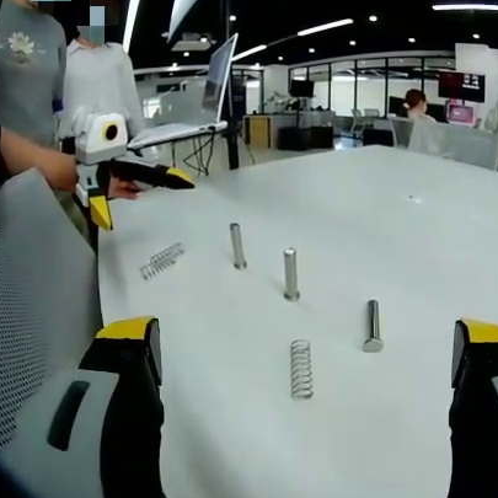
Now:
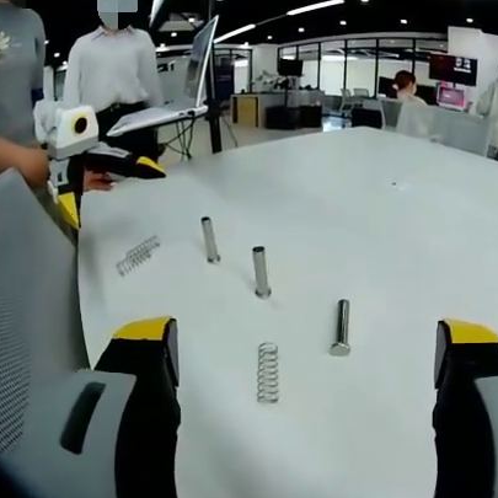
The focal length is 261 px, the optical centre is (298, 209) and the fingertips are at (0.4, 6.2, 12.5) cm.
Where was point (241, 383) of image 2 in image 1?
[273, 379]
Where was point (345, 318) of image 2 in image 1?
[376, 317]
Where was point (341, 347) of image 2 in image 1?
[374, 343]
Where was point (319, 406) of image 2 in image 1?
[353, 399]
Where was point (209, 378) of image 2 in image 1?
[240, 375]
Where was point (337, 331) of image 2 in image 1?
[369, 328]
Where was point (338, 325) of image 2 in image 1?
[370, 323]
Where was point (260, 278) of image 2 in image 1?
[290, 281]
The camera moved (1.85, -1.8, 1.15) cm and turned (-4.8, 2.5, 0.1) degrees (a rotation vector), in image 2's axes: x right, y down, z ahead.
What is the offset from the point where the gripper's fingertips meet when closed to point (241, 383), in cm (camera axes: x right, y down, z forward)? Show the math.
Match in image 1: (273, 379)
Lens distortion: too large to triangulate
Depth ≈ 16.6 cm
Right of the camera ≈ -4.4 cm
Down from the camera ≈ 13.5 cm
From the fingertips = (right, down, depth) - fingertips = (-4.4, 13.5, 16.6) - (0.4, 6.2, 12.5) = (-4.8, 7.3, 4.1) cm
Between the fingers? no
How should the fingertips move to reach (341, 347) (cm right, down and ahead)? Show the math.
Match in image 1: (374, 343)
Lens distortion: large, but it has little effect on this depth
Corrected for the turn = (374, 343) rotated by (4.8, -2.5, -0.1) degrees = (359, 315)
Disparity in y = 315 - 347 = -32 px
Pixels from centre = 315 - 209 = 106 px
Depth = (focal length * move down - pixels from centre * move ahead) / disparity = (261 * (-1.8) - 106 * 1.15) / (-32) = (-469.8 - 121.9) / (-32) = -591.7 / (-32) = 18.5 cm
Right of the camera ≈ 3.4 cm
Down from the camera ≈ 11.0 cm
From the fingertips = (right, down, depth) - fingertips = (3.4, 11.0, 18.5) - (0.4, 6.2, 12.5) = (3.0, 4.8, 6.0) cm
Between the fingers? no
